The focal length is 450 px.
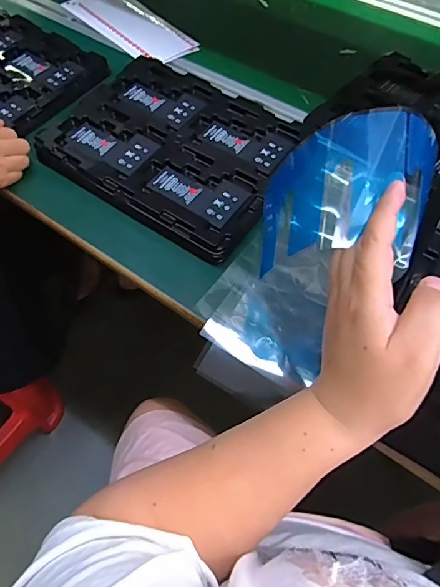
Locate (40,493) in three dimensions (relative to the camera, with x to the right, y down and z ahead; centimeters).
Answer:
(-44.6, 49.2, 110.2)

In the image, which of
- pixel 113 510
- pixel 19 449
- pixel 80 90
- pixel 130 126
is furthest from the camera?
pixel 19 449

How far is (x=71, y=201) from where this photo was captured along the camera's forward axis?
51.5cm

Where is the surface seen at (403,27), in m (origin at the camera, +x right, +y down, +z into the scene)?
(0.291, -0.427, 0.724)

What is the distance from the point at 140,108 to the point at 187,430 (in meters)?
0.434

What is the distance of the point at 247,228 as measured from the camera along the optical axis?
494 millimetres

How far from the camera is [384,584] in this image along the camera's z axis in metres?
0.256

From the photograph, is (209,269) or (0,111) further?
(0,111)

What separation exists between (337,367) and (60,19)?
73.1 centimetres

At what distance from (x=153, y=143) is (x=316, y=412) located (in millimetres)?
376

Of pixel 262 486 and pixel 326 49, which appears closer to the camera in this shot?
pixel 262 486

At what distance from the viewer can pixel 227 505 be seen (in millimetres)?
283

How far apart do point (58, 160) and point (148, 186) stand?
0.382 feet

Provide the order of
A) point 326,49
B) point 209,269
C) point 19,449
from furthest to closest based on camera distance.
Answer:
point 19,449 > point 326,49 > point 209,269

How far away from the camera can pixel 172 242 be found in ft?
1.632

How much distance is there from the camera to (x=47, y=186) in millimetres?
522

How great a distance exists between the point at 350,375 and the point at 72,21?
72.4 centimetres

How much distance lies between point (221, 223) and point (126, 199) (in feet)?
0.362

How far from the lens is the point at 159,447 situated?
60.2cm

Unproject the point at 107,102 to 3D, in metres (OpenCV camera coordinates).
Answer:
(-0.146, -0.247, 0.556)

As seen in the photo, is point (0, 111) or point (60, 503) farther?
point (60, 503)

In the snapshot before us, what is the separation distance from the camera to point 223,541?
28.5cm

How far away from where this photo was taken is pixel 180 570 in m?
0.235
